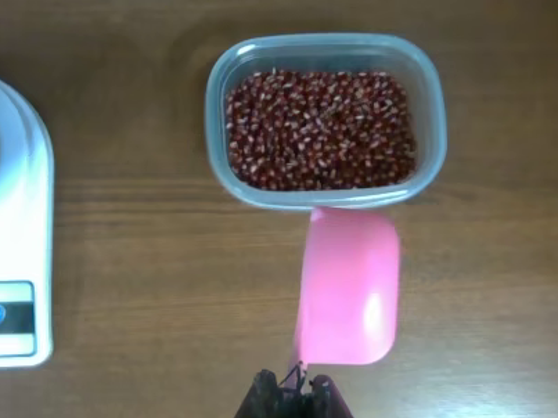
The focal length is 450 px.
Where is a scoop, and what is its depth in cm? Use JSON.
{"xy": [344, 335], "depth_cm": 10.5}
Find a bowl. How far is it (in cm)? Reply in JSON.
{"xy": [303, 51], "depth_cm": 31.3}
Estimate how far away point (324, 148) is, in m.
0.329
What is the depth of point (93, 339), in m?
0.345
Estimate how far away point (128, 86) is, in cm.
36.9
